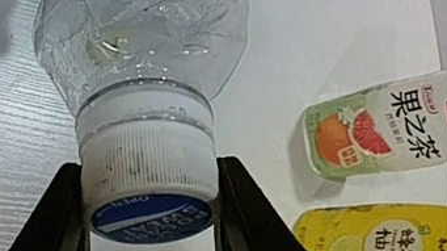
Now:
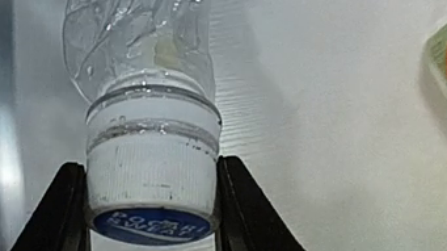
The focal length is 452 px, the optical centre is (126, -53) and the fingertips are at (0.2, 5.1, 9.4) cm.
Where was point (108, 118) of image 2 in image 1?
[125, 104]
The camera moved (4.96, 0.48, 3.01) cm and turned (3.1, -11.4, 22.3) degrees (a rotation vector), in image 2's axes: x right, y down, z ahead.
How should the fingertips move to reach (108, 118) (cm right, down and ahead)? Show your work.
In image 1: (125, 104)
Lens distortion: small
With the camera's turn undone = (125, 104) rotated by (-3.1, 11.4, -22.3) degrees = (283, 107)
Disparity in x = 283 − 108 = 175 px
Pixels from centre = 283 − 126 = 157 px
Depth = (focal length × move right − pixels from centre × move ahead) ÷ disparity = (452 × 4.96 − 157 × 3.01) ÷ 175 = (2241.92 − 472.57) ÷ 175 = 1769.35 ÷ 175 = 10.1 cm
Right of the camera ≈ -0.4 cm
Down from the camera ≈ 4.0 cm
Offset = (right, down, depth) − fingertips = (-0.4, 4.0, 10.1) − (0.2, 5.1, 9.4) = (-0.6, -1.1, 0.7) cm
Would closing now pinch that exact spot? maybe
